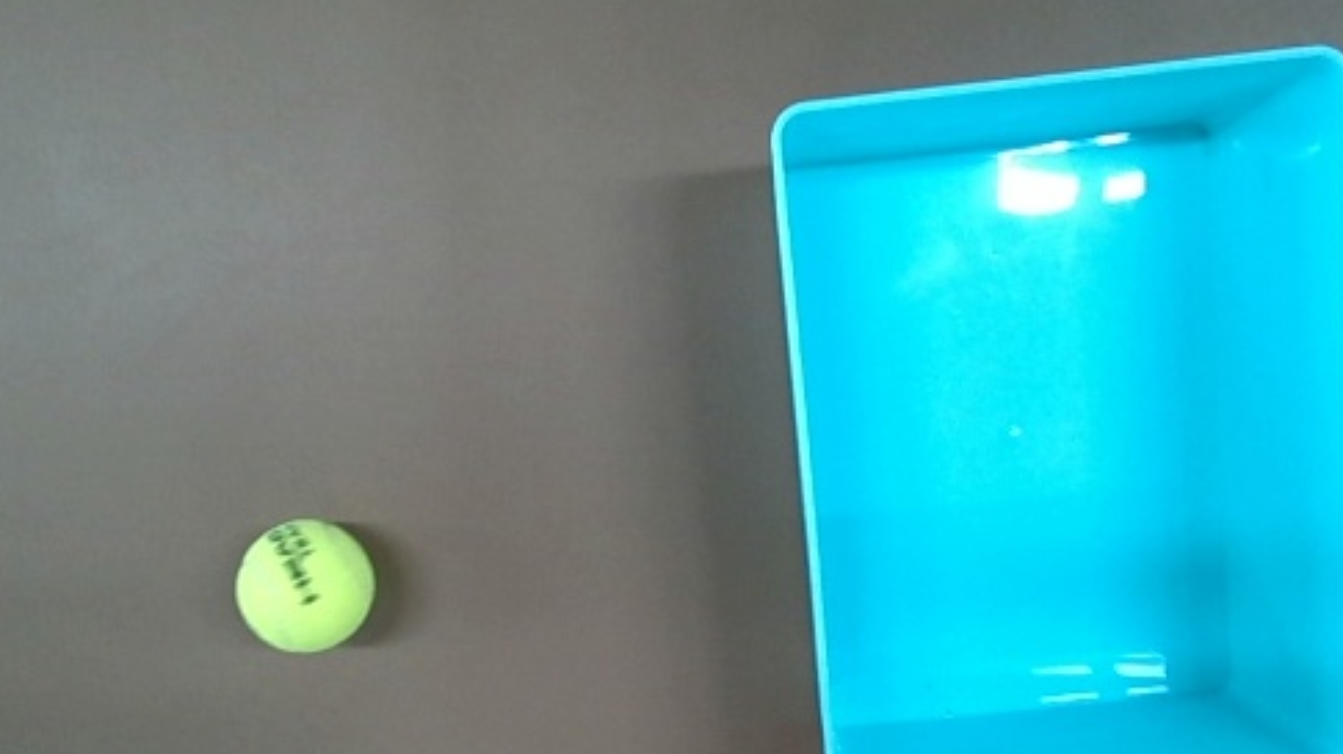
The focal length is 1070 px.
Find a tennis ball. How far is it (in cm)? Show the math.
Position in the image: (302, 573)
Edge pixels: (236, 585), (374, 585)
Apparent span = 374 - 236 = 138 px
Real span ≈ 6.5 cm
Depth = focal length · real span / apparent span = 1070 · 6.5 / 138 = 50.4 cm
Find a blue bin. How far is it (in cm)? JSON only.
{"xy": [1070, 291], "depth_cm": 54.8}
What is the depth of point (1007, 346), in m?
0.55
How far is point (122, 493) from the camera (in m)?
0.57
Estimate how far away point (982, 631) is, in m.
0.57
